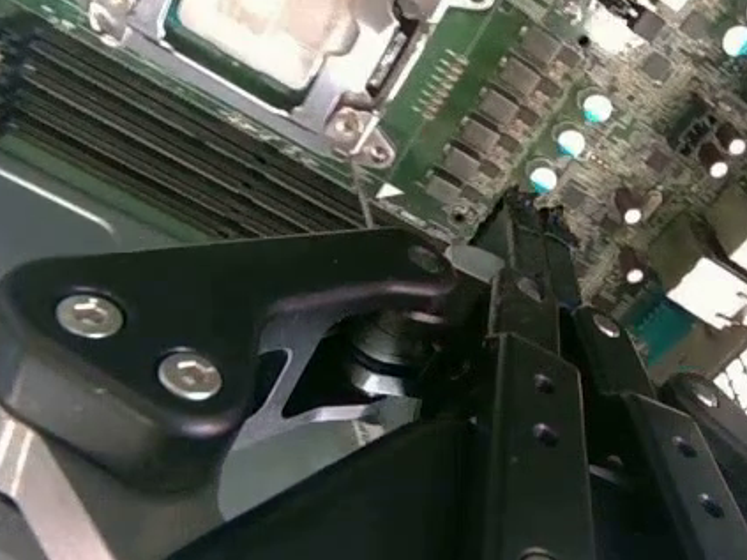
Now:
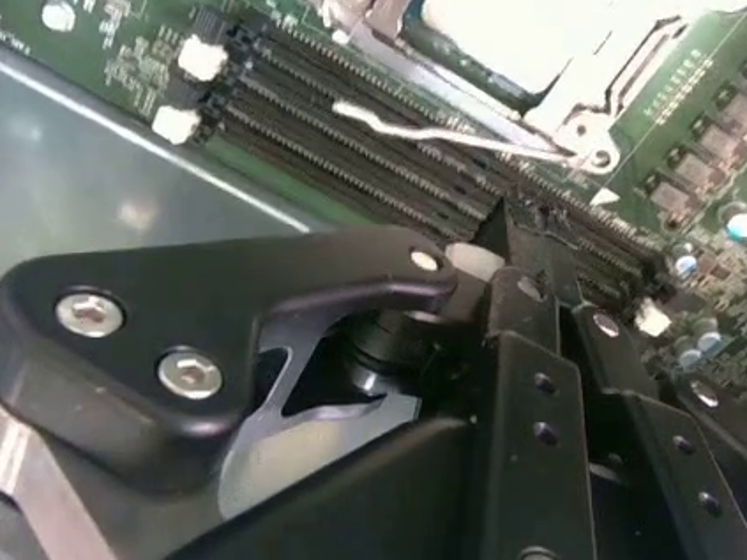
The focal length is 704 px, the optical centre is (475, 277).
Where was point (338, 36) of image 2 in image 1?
[108, 39]
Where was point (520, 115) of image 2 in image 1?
[287, 113]
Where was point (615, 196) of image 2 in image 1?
[399, 190]
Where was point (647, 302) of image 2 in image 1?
hidden
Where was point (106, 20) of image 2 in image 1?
out of view
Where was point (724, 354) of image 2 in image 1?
hidden
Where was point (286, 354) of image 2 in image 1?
on the gripper
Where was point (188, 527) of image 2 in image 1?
on the gripper
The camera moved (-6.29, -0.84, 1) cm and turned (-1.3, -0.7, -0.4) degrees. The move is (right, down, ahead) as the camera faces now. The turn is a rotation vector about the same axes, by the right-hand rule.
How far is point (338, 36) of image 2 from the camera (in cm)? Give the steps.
Same point in image 1: (108, 39)
Lens distortion: small
With the camera's turn undone = (108, 39) rotated by (1.3, 0.7, 0.4) degrees = (118, 20)
Shift in x = 118 - 338 = -220 px
Pixels from centre = 118 - 475 = -357 px
Depth = (focal length * move right - pixels from centre * move ahead) / shift = (704 * (-6.29) - (-357) * 1) / (-220) = (-4428.16 - (-357)) / (-220) = -4071.16 / (-220) = 18.5 cm
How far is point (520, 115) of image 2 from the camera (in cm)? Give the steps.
Same point in image 1: (287, 113)
Lens distortion: small
With the camera's turn undone = (287, 113) rotated by (1.3, 0.7, 0.4) degrees = (296, 95)
Shift in x = 296 - 520 = -224 px
Pixels from centre = 296 - 475 = -179 px
Depth = (focal length * move right - pixels from centre * move ahead) / shift = (704 * (-6.29) - (-179) * 1) / (-224) = (-4428.16 - (-179)) / (-224) = -4249.16 / (-224) = 19.0 cm
